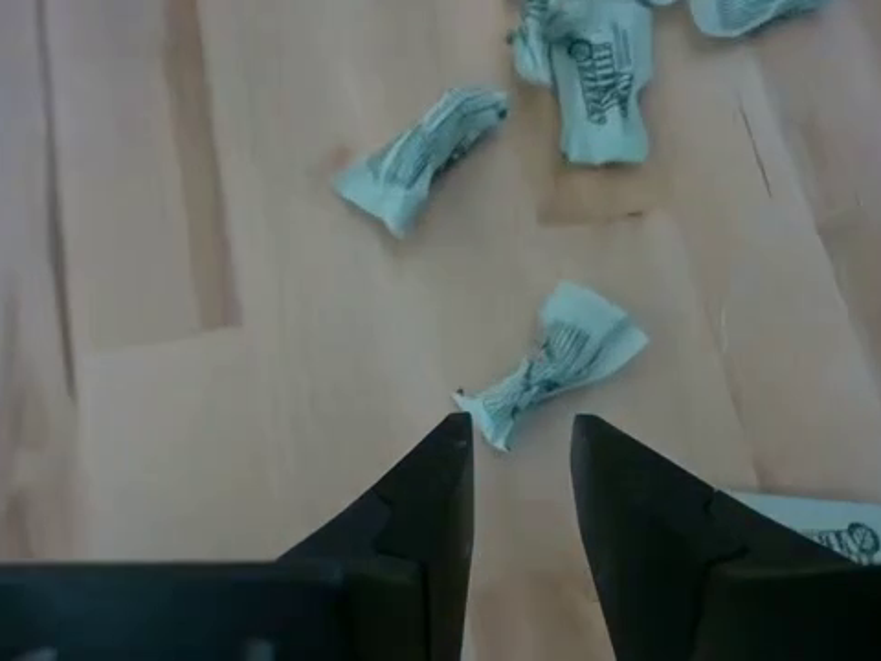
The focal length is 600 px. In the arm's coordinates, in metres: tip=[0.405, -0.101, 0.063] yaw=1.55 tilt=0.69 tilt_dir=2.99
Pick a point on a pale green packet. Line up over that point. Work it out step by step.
Pale green packet: at (590, 336)
Spot straight below the gripper: (489, 470)
Error right in the image ~ 0.025 m
Error up in the image ~ 0.034 m
Image right, in the arm's axes = (cos(yaw), sin(yaw)) = (cos(1.55), sin(1.55)) = (0.021, 1.000)
Image up, in the arm's axes = (-sin(yaw), cos(yaw)) = (-1.000, 0.021)
Move = error right * image right + error up * image up = 0.025 * (0.021, 1.000) + 0.034 * (-1.000, 0.021) = (-0.033, 0.026) m
Target = tip + move = (0.405, -0.101) + (-0.033, 0.026) = (0.372, -0.075) m
Length of the move = sqrt((-0.033)**2 + 0.026**2) = 0.042 m
Lined up before moving (within 0.02 m)? 0.042 >= 0.02, so no
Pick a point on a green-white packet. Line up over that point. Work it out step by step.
Green-white packet: at (386, 182)
Spot straight below the gripper: (489, 470)
Error right in the image ~ -0.030 m
Error up in the image ~ 0.075 m
Image right, in the arm's axes = (cos(yaw), sin(yaw)) = (cos(1.55), sin(1.55)) = (0.021, 1.000)
Image up, in the arm's axes = (-sin(yaw), cos(yaw)) = (-1.000, 0.021)
Move = error right * image right + error up * image up = -0.030 * (0.021, 1.000) + 0.075 * (-1.000, 0.021) = (-0.076, -0.028) m
Target = tip + move = (0.405, -0.101) + (-0.076, -0.028) = (0.329, -0.129) m
Length of the move = sqrt((-0.076)**2 + (-0.028)**2) = 0.081 m
Lined up before moving (within 0.02 m)? 0.081 >= 0.02, so no
